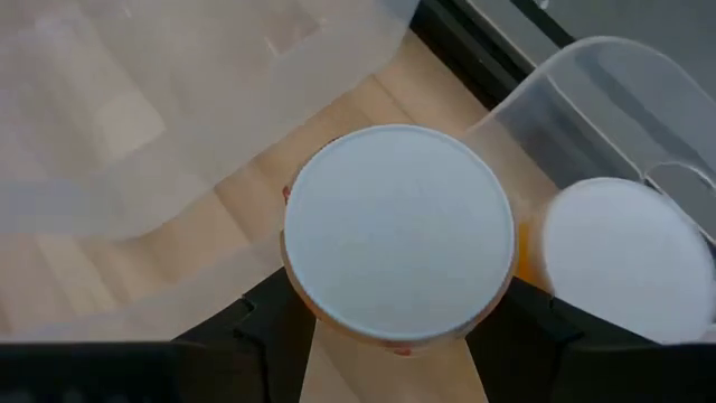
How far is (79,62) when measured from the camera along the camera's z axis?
0.18m

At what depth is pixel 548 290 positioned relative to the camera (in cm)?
8.9

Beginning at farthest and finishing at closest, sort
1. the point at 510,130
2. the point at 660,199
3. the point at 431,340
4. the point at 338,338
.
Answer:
the point at 510,130, the point at 338,338, the point at 660,199, the point at 431,340

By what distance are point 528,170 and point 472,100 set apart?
0.04 m

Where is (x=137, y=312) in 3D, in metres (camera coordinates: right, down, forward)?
(-0.089, 0.044, 0.146)

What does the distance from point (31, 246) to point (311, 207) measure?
0.15m

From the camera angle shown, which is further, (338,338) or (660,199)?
(338,338)

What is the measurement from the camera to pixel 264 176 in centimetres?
16.5

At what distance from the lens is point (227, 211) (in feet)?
0.52

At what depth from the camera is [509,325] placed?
2.92 inches

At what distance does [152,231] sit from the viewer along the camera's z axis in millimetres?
155

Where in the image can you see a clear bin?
(582, 77)

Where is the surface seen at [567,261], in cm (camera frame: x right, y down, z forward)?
(5.3, 1.4, 9.0)

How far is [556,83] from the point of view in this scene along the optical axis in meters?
0.18

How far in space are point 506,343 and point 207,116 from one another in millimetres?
158

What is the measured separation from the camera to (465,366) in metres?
0.15

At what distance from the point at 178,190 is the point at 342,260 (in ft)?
0.41

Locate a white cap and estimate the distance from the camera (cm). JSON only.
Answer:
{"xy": [398, 228], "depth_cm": 6.8}

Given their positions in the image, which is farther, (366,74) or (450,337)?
(366,74)
